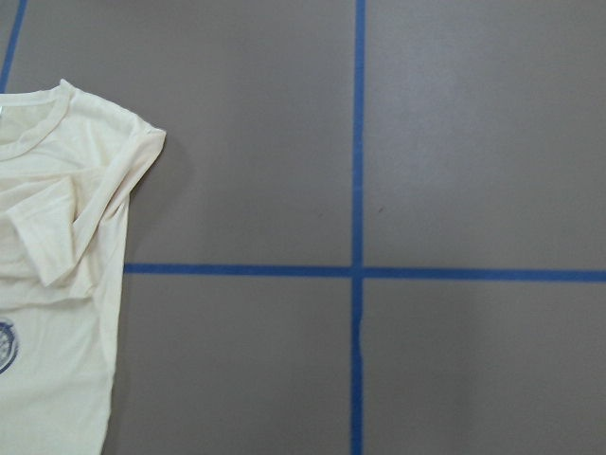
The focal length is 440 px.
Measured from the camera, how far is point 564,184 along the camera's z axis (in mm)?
376

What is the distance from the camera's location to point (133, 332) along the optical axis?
15.50 inches

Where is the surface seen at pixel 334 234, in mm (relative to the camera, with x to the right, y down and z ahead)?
(27, 8, 392)

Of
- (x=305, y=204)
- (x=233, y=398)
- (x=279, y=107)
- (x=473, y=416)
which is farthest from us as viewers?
(x=279, y=107)

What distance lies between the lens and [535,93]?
402 millimetres

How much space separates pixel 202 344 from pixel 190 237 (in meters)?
0.099

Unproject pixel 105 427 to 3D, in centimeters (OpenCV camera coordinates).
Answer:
(-17.0, 17.1, 37.3)

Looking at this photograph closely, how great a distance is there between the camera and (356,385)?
1.166 ft

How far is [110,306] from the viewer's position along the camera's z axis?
40.1 cm

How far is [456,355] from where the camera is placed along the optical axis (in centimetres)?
35.1

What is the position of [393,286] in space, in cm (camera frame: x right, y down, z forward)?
(7.6, 5.2, 37.3)

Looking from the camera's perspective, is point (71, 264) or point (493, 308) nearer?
point (493, 308)

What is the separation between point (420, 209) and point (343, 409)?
181 mm

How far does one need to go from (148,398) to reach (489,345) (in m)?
0.288

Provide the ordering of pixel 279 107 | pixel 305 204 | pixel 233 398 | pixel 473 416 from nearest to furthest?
1. pixel 473 416
2. pixel 233 398
3. pixel 305 204
4. pixel 279 107

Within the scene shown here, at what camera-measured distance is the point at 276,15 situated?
18.29 inches

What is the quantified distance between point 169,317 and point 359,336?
16.9cm

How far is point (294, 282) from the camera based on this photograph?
38.5 cm

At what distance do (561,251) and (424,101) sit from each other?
0.179 metres

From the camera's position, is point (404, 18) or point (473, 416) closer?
point (473, 416)

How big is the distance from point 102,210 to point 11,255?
0.098 metres

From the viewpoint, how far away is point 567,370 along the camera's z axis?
0.338 m

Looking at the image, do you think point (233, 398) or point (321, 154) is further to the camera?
point (321, 154)
